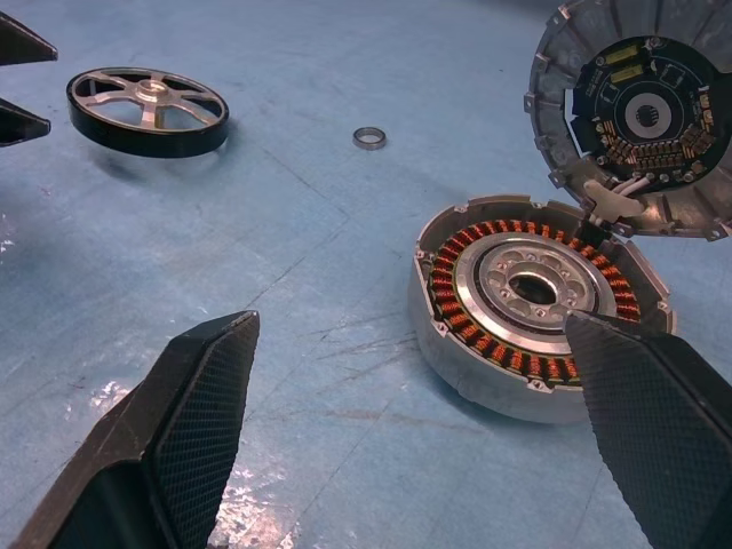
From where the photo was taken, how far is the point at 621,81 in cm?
16.0

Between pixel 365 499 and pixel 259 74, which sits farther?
pixel 259 74

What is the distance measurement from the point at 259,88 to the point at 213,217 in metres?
0.15

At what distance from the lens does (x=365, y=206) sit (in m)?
0.26

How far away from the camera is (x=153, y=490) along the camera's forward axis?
0.06 meters

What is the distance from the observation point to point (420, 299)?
0.569 ft

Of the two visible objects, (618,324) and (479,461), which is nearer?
(618,324)

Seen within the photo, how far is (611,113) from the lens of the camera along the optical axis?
16.9 cm

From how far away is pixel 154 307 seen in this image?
0.650ft

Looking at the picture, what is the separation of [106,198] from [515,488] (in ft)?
0.79

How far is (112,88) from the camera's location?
26.8 centimetres

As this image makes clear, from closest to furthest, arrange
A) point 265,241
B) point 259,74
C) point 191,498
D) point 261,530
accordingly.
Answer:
point 191,498
point 261,530
point 265,241
point 259,74

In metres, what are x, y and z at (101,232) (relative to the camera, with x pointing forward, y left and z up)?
(0.226, 0.133, 0.021)

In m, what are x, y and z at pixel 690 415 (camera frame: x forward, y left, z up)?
(0.065, -0.047, -0.021)

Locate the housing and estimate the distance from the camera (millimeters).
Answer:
[536,302], 177 millimeters

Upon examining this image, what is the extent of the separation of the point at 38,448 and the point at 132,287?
2.93 inches

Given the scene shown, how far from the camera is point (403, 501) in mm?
151

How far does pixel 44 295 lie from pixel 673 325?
260 millimetres
